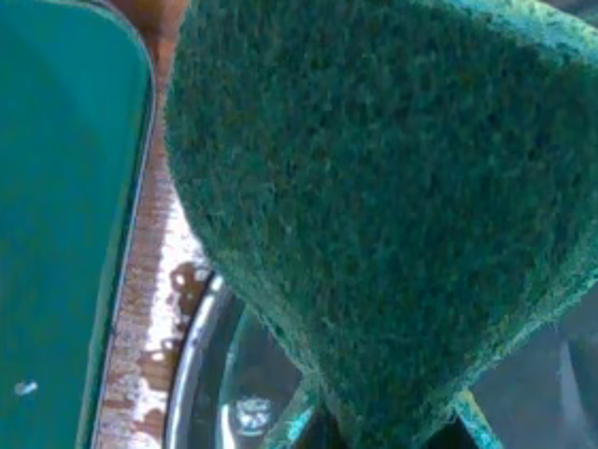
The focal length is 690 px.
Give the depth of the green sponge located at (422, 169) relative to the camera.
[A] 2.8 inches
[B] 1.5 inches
[A] 2.8 inches
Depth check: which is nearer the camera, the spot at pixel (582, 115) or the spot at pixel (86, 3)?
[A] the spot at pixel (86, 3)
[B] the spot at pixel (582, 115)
[B] the spot at pixel (582, 115)
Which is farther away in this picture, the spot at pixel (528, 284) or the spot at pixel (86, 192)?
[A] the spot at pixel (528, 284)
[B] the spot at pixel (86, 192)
[B] the spot at pixel (86, 192)
